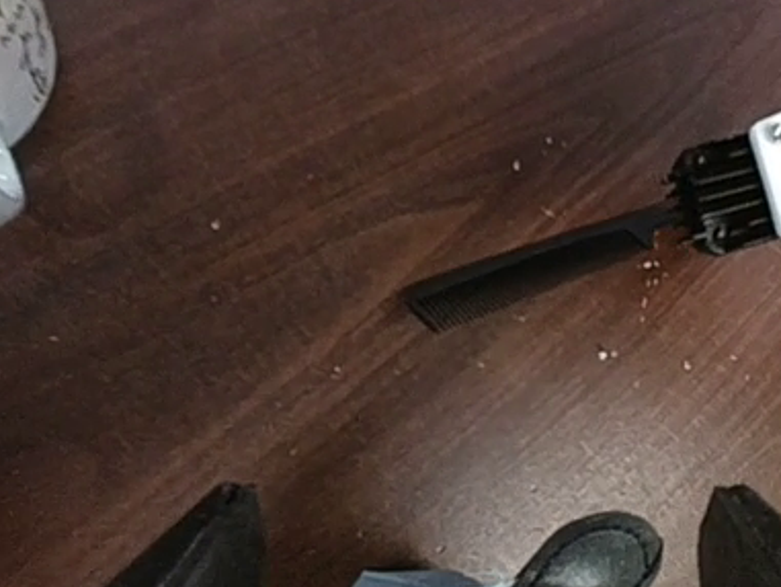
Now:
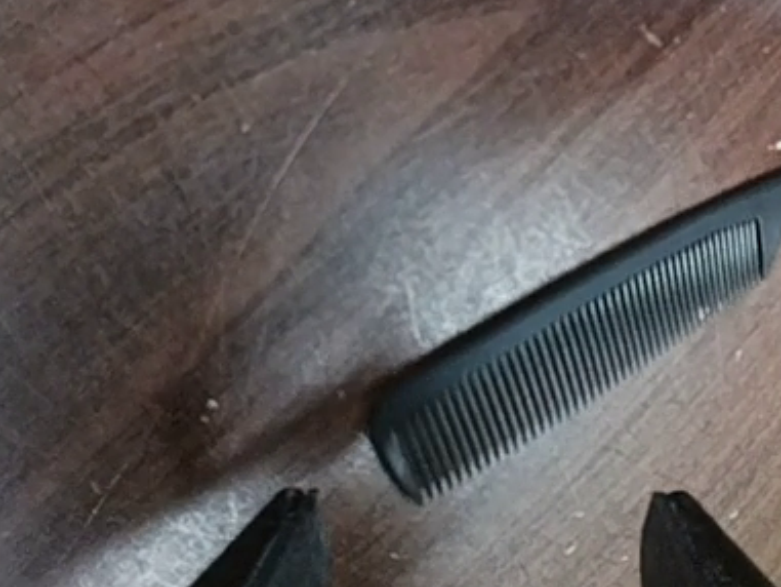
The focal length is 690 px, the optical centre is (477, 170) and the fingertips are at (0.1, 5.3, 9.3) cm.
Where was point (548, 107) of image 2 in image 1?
[494, 245]
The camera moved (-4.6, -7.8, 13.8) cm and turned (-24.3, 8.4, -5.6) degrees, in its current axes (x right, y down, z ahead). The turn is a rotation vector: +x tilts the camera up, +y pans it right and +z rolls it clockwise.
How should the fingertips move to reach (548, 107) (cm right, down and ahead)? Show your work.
Match in image 1: (494, 245)
Lens distortion: small
Corrected for the turn = (494, 245) rotated by (24.3, -8.4, 5.6) degrees = (397, -60)
Disparity in y = -60 - 107 = -167 px
Pixels from centre = -60 - 170 = -230 px
Depth = (focal length * move down - pixels from centre * move ahead) / disparity = (690 * (-7.8) - (-230) * 13.8) / (-167) = (-5382 - (-3174)) / (-167) = -2208 / (-167) = 13.2 cm
Right of the camera = (x - centre x) * depth / focal length = (548 - 477) * 13.2 / 690 = 1.4 cm
Down from the camera = (y - centre y) * depth / focal length = (107 - 170) * 13.2 / 690 = -1.2 cm
From the fingertips = (right, down, depth) - fingertips = (1.4, -1.2, 13.2) - (0.1, 5.3, 9.3) = (1.3, -6.5, 3.9) cm
Between the fingers? no
